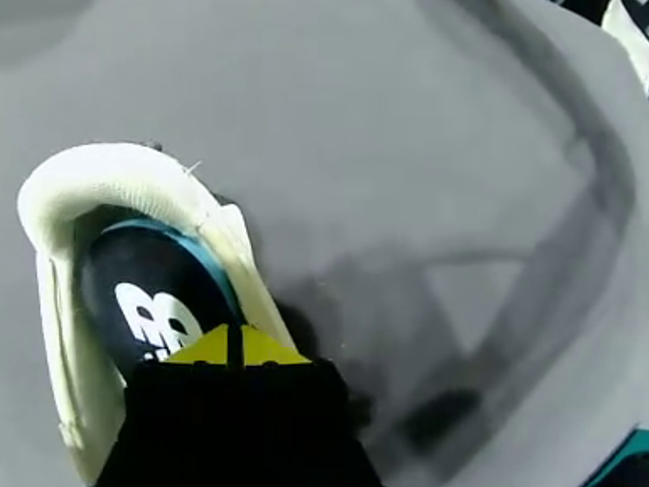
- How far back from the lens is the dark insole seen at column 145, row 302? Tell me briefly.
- 0.113 m from the camera.
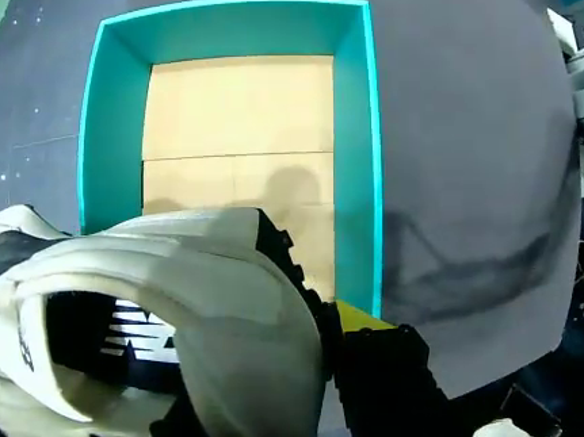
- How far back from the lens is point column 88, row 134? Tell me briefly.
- 0.235 m from the camera.
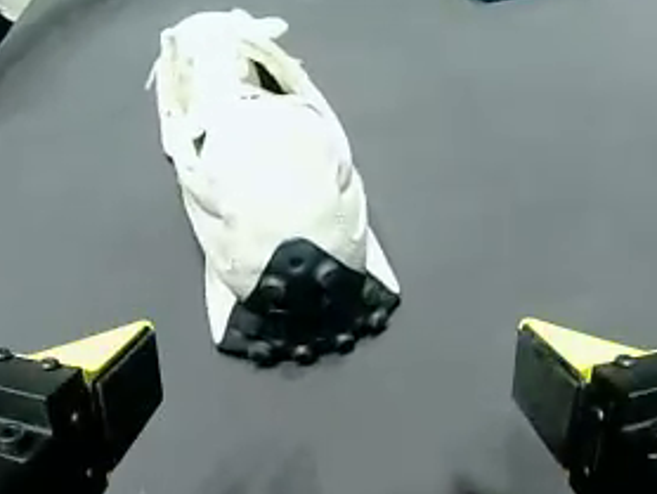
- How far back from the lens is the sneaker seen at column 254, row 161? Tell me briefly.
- 0.167 m from the camera.
